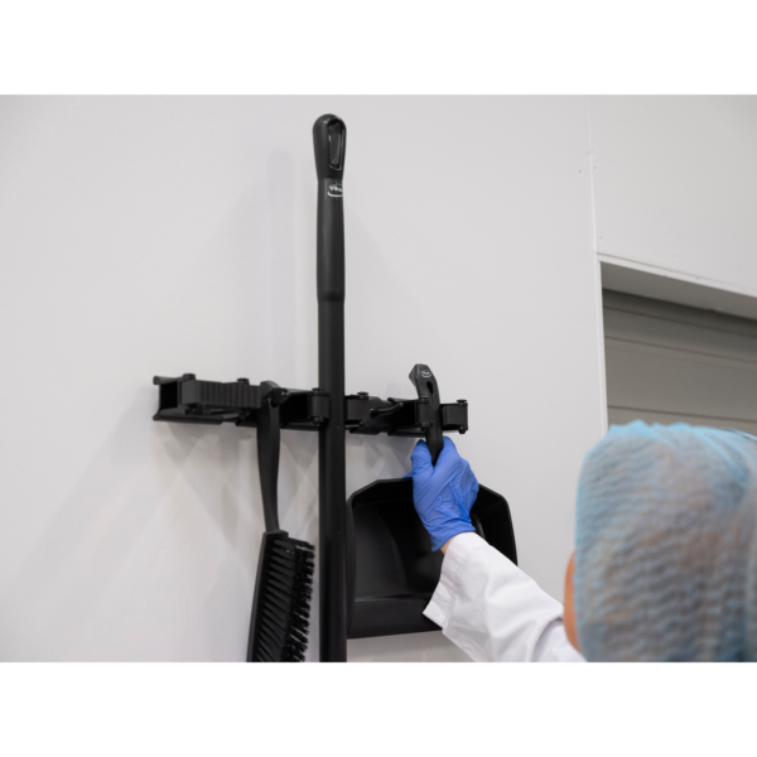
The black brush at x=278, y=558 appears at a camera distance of 1.2 m.
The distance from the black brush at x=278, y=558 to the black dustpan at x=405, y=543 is 0.2 m.
